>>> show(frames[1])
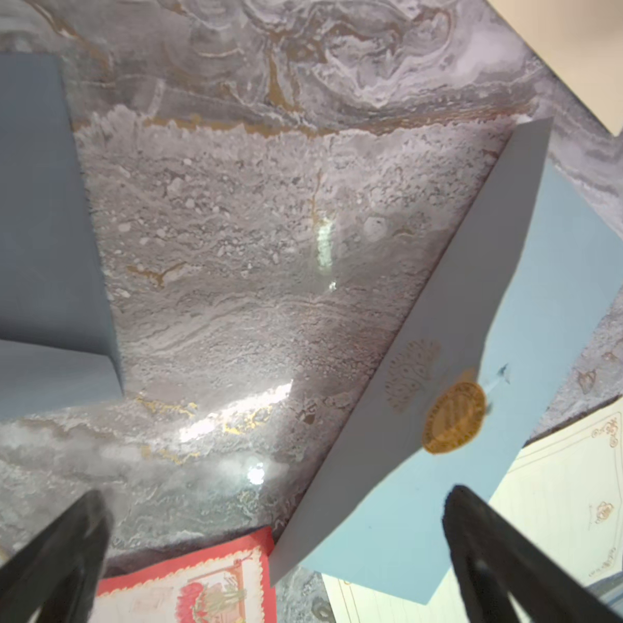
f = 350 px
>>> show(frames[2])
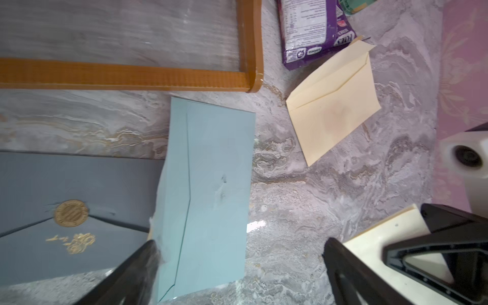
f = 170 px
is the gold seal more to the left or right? Left.
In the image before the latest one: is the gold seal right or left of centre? Right.
